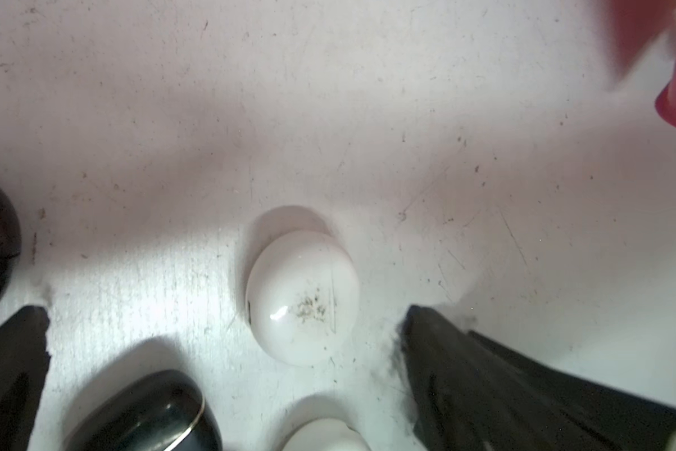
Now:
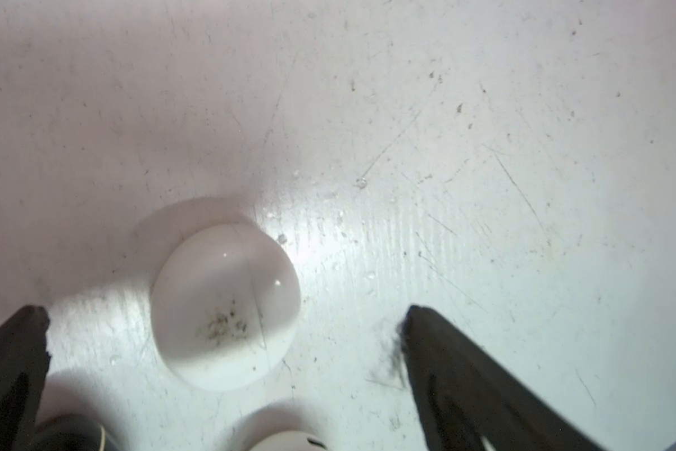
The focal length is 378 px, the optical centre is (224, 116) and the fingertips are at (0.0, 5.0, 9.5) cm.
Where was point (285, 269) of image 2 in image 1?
[351, 273]
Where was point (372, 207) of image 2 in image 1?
[408, 238]
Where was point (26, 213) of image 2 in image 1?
[164, 197]
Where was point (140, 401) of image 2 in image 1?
[220, 371]
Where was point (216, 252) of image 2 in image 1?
[304, 249]
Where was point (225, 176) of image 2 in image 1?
[307, 192]
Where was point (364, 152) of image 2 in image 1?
[407, 192]
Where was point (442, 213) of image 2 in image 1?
[458, 252]
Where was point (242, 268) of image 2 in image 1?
[326, 264]
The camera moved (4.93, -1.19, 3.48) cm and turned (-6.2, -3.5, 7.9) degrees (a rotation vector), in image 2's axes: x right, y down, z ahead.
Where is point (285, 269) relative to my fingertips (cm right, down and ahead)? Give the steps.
Same point in image 1: (351, 273)
Lens distortion: small
Without the rotation = (351, 273) rotated by (6.2, 3.5, -7.9) degrees = (390, 210)
Parallax in x = 390 - 285 = 105 px
Pixels from centre = 390 - 224 = 166 px
Depth = (focal length * move right - pixels from centre * move ahead) / parallax = (378 * 4.93 - 166 * 3.48) / 105 = (1863.54 - 577.68) / 105 = 1285.86 / 105 = 12.2 cm
Right of the camera: about 2.0 cm
Down from the camera: about 4.6 cm
From the fingertips = (right, down, depth) - fingertips = (2.0, 4.6, 12.2) - (0.0, 5.0, 9.5) = (2.0, -0.4, 2.7) cm
Would the fingertips close on that exact spot? no
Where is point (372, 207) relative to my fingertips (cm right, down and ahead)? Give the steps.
Same point in image 1: (408, 238)
Lens distortion: small
Without the rotation = (408, 238) rotated by (6.2, 3.5, -7.9) degrees = (445, 170)
Parallax in x = 445 - 372 = 73 px
Pixels from centre = 445 - 224 = 221 px
Depth = (focal length * move right - pixels from centre * move ahead) / parallax = (378 * 4.93 - 221 * 3.48) / 73 = (1863.54 - 769.08) / 73 = 1094.46 / 73 = 15.0 cm
Right of the camera: about 5.8 cm
Down from the camera: about 3.4 cm
From the fingertips = (right, down, depth) - fingertips = (5.8, 3.4, 15.0) - (0.0, 5.0, 9.5) = (5.8, -1.6, 5.5) cm
Would the fingertips close on that exact spot? no
